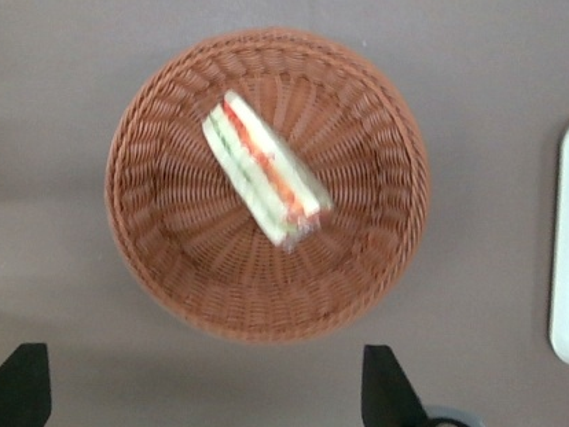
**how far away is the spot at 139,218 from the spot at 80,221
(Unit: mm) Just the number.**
80

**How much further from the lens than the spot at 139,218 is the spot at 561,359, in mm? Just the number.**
88

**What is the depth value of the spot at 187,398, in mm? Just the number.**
599

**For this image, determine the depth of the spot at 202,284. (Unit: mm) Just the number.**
538

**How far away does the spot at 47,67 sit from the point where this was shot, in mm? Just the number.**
499

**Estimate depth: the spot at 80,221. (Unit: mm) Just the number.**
541

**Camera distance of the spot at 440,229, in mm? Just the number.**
559

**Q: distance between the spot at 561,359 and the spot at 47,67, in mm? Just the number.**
611

